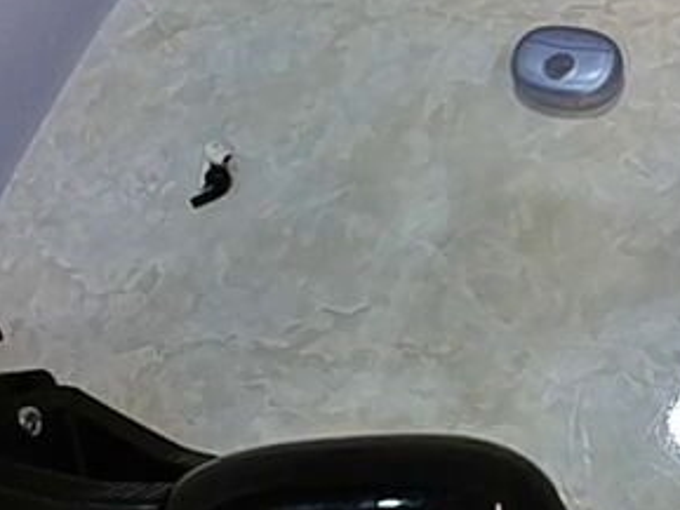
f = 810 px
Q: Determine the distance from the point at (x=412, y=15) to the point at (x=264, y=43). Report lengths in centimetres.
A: My estimate is 10.7 cm.
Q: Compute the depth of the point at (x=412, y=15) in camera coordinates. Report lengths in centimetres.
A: It's roughly 50.1 cm from the lens.
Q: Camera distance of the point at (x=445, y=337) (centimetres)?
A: Roughly 41.1 cm.
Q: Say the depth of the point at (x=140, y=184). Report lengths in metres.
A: 0.532 m.
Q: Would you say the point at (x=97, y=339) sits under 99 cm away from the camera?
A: yes
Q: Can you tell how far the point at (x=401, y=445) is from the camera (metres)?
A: The camera is 0.089 m from the point at (x=401, y=445).
